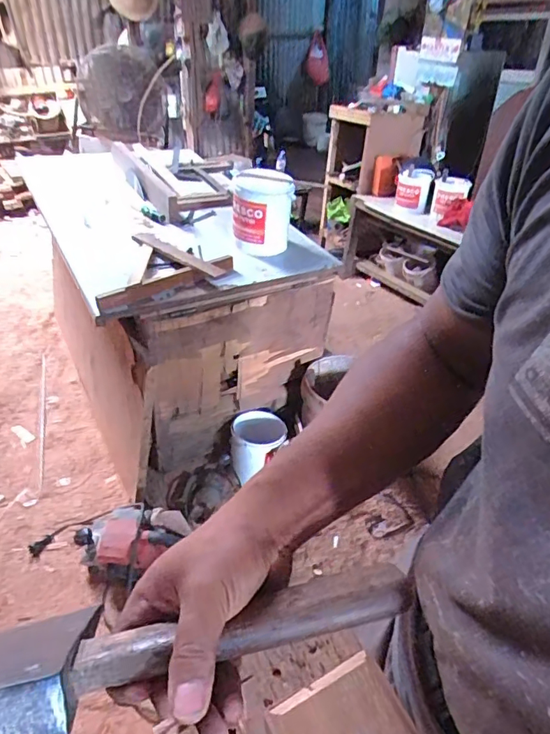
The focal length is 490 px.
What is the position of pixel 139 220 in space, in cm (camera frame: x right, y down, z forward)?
(-41.3, -44.6, 150.7)

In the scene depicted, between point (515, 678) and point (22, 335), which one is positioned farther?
point (22, 335)

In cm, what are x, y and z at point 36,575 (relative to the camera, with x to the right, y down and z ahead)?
(-66.9, 58.4, 138.5)

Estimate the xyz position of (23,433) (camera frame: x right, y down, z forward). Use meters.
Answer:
(-0.912, 0.239, 1.791)

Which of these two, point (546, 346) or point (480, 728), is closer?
point (546, 346)

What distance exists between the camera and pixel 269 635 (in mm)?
302

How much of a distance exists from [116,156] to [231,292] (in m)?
0.784

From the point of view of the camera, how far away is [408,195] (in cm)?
236.4

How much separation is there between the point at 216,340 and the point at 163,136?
1.510 m

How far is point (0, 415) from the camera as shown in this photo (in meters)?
1.841

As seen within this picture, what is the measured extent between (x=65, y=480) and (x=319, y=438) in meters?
1.493

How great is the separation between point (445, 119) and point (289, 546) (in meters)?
2.496

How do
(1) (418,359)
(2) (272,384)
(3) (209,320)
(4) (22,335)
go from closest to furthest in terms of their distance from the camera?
(1) (418,359)
(3) (209,320)
(2) (272,384)
(4) (22,335)

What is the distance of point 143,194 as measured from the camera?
1.628 metres

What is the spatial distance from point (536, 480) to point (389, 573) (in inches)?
5.23

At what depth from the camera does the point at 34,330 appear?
2.137m

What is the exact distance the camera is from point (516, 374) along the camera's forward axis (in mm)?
250

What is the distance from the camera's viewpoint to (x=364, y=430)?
0.420m

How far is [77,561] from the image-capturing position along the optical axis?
143.9 cm

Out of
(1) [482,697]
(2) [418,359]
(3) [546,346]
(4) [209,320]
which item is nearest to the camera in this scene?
(3) [546,346]

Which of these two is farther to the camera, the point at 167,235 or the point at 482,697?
the point at 167,235

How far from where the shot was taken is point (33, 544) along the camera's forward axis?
1452 millimetres

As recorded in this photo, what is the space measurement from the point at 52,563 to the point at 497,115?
8.272 feet
